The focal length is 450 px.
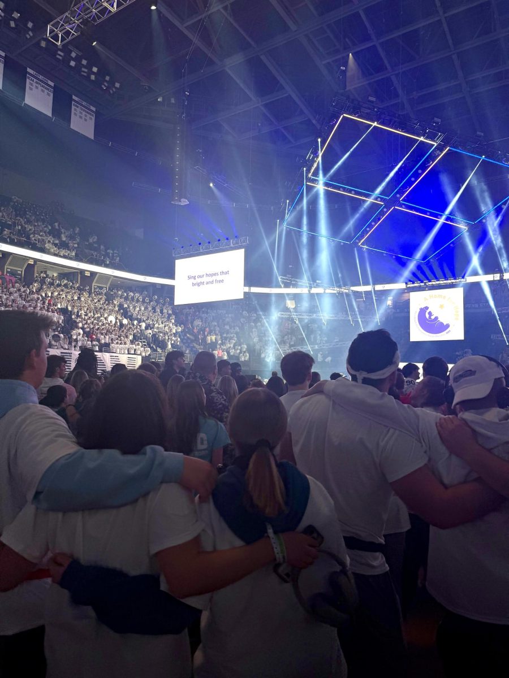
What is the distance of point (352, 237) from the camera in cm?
1758

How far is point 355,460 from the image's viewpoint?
1.59 metres

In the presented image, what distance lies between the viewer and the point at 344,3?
32.8 feet

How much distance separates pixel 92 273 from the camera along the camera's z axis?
2059 cm

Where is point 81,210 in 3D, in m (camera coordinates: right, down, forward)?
(-8.13, -6.05, 21.20)

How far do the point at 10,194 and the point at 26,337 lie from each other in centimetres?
2033

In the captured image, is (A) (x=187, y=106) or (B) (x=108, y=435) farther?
(A) (x=187, y=106)

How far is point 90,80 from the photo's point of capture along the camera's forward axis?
13062 millimetres

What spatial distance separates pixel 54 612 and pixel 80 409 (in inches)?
89.8

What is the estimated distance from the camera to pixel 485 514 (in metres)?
1.41

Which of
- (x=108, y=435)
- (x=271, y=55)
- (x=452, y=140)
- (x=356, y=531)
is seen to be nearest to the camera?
(x=108, y=435)

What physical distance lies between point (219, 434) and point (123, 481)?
1.64 meters

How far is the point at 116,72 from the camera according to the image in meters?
12.9

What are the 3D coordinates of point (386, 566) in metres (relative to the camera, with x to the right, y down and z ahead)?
(0.47, 0.82, 1.62)

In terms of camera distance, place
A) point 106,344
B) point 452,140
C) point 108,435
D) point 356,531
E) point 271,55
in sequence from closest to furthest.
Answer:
point 108,435 < point 356,531 < point 452,140 < point 271,55 < point 106,344

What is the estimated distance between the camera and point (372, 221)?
13.5m

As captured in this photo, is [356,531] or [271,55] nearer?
[356,531]

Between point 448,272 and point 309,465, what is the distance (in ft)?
54.0

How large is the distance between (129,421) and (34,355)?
46cm

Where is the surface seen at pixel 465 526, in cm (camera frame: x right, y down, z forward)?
(69, 61, 147)

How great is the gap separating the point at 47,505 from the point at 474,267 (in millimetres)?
17635

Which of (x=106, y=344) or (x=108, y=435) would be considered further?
(x=106, y=344)

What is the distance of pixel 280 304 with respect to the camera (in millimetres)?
22734
